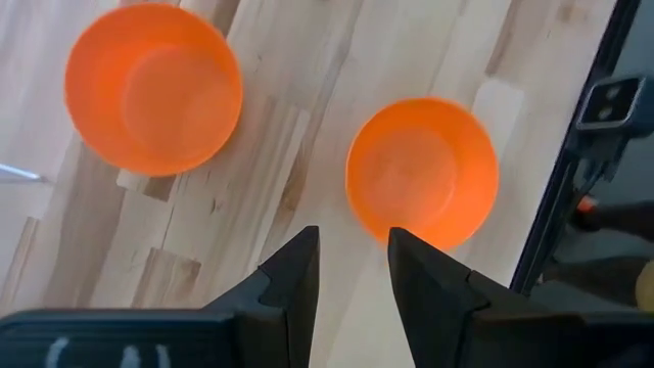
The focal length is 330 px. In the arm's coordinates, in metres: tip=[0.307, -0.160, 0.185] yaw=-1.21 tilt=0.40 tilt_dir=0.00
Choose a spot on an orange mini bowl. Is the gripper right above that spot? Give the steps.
Orange mini bowl: at (155, 87)
Where the gripper would land: (311, 214)
Offset right in the image ≈ -0.129 m
Offset up in the image ≈ 0.106 m
Image right, in the arm's axes = (cos(yaw), sin(yaw)) = (cos(-1.21), sin(-1.21)) = (0.353, -0.936)
Image up, in the arm's axes = (-sin(yaw), cos(yaw)) = (0.936, 0.353)
Move = offset right × image right + offset up × image up = -0.129 × (0.353, -0.936) + 0.106 × (0.936, 0.353) = (0.054, 0.158) m
Target = tip + move = (0.307, -0.160) + (0.054, 0.158) = (0.361, -0.002) m
Length of the move = √(0.054² + 0.158²) = 0.167 m
Lined up (within 0.02 m)? 0.167 ≥ 0.02, so no
